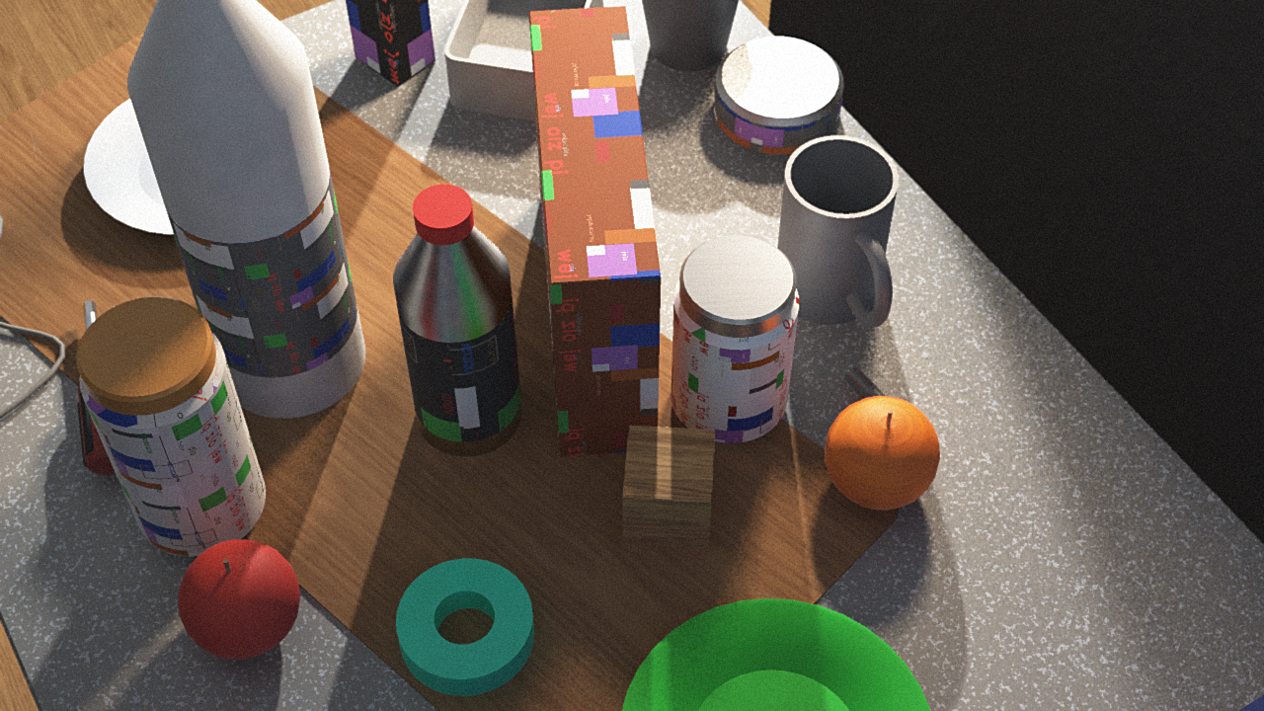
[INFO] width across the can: 3.3 inches
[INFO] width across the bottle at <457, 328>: 2.3 inches
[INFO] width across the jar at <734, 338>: 2.6 inches
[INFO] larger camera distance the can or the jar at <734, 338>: The can
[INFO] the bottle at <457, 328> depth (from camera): 34.9 inches
